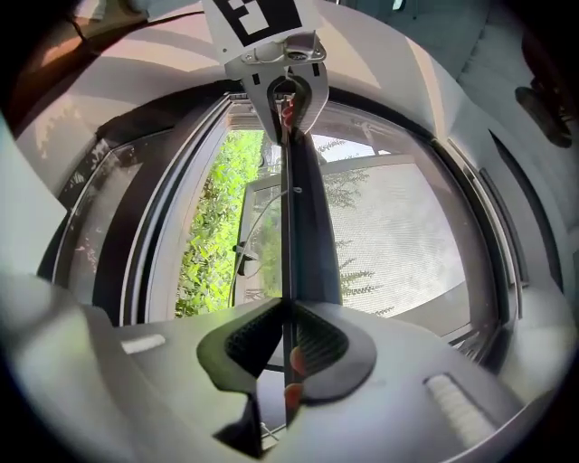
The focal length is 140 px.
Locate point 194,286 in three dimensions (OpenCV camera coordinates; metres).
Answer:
(-0.309, 0.181, 0.386)

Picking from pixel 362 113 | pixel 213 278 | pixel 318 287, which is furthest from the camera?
pixel 213 278

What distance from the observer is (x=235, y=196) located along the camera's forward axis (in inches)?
28.91

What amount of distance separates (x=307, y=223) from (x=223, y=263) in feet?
1.776

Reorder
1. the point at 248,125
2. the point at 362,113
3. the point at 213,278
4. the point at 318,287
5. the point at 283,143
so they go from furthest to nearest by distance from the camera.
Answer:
the point at 213,278
the point at 248,125
the point at 362,113
the point at 283,143
the point at 318,287

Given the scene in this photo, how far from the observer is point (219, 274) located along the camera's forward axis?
0.514m

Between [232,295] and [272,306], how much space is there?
374 mm

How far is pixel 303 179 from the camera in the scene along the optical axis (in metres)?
0.135

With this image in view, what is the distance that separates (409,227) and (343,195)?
0.251 metres

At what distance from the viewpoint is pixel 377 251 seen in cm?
37.1

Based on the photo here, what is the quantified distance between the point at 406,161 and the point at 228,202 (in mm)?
849

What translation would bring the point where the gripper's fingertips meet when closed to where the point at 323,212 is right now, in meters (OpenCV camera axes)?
(0.039, -0.071, 0.016)

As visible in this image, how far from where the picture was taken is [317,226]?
0.389 ft

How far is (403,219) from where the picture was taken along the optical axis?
0.378m

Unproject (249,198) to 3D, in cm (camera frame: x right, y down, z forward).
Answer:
(-16.9, -14.2, 56.9)

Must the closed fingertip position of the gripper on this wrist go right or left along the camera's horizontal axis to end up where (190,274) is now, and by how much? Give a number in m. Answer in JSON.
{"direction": "left", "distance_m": 0.309}

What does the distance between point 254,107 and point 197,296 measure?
518mm

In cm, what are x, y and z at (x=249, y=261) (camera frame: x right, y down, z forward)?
(-13.4, 10.4, 45.4)

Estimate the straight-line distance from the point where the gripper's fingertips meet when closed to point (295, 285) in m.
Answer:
0.016

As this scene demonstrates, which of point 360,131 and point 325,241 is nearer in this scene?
point 325,241

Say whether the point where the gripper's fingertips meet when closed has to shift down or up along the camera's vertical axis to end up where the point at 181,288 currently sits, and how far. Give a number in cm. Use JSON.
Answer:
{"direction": "down", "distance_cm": 11.6}

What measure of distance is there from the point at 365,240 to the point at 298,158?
354 mm

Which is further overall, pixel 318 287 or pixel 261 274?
pixel 261 274

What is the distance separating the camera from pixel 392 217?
39.2 cm

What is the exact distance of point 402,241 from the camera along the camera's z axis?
0.357 meters

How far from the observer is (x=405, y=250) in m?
0.346

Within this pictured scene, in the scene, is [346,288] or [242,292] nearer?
[346,288]
